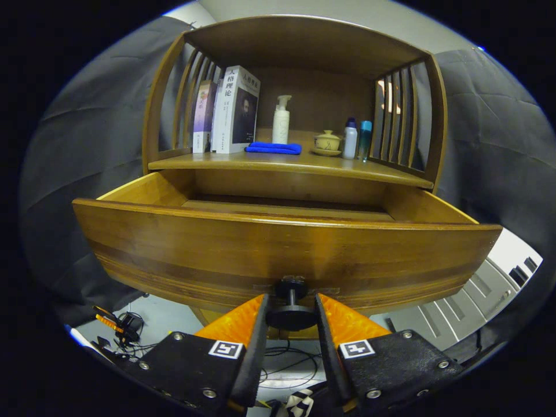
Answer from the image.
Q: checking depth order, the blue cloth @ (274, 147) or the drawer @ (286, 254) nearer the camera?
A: The drawer is closest.
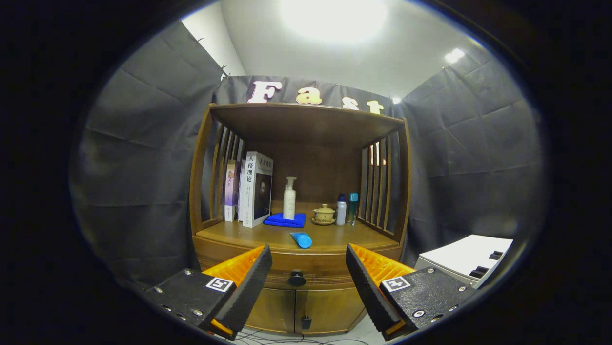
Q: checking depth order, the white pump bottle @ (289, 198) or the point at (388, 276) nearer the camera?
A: The point at (388, 276) is closest.
